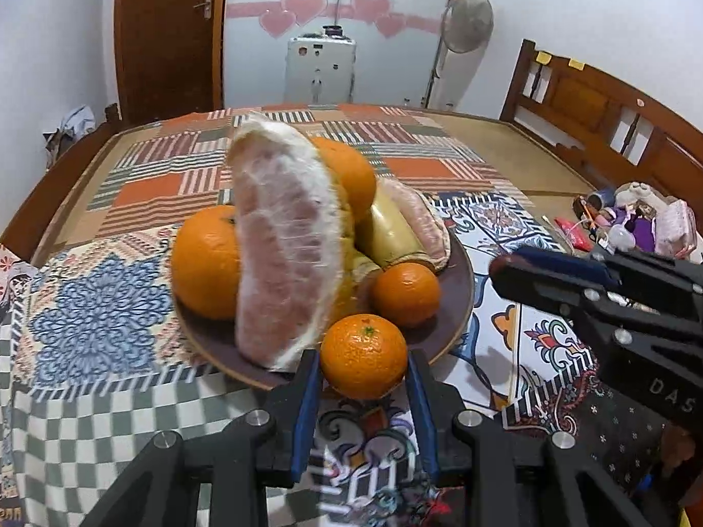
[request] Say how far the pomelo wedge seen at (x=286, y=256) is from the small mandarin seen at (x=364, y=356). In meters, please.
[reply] Approximately 0.052 m
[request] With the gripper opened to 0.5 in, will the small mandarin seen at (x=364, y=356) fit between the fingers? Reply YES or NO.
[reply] NO
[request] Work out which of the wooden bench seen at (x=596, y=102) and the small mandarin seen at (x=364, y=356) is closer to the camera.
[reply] The small mandarin
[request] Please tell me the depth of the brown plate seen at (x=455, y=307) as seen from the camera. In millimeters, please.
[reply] Approximately 178 mm
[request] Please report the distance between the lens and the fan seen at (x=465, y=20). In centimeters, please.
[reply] Approximately 119.3 cm
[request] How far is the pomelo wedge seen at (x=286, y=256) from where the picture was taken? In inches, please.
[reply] Approximately 4.9 in
